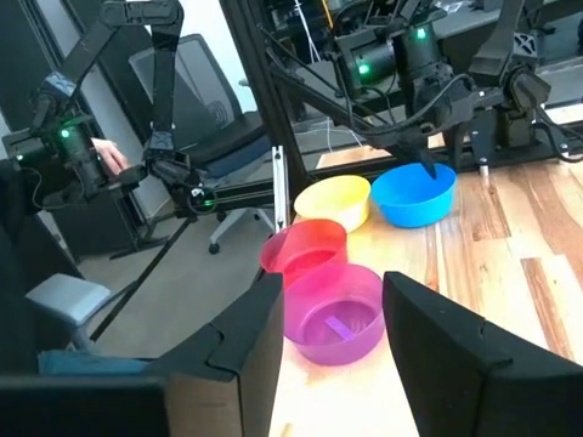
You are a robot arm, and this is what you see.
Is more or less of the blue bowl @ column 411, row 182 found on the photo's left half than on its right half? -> Less
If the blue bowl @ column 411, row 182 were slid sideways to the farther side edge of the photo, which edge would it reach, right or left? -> Left
